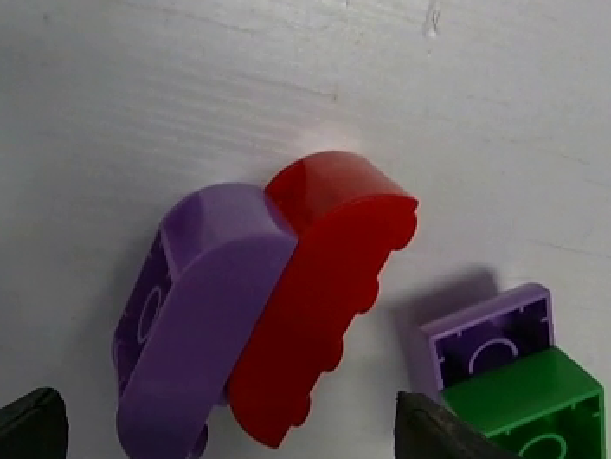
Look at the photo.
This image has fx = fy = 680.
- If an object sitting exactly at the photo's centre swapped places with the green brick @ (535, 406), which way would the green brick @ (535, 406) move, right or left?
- left
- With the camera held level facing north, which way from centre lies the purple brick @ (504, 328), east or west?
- east
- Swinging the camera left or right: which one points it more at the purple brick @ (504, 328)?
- right
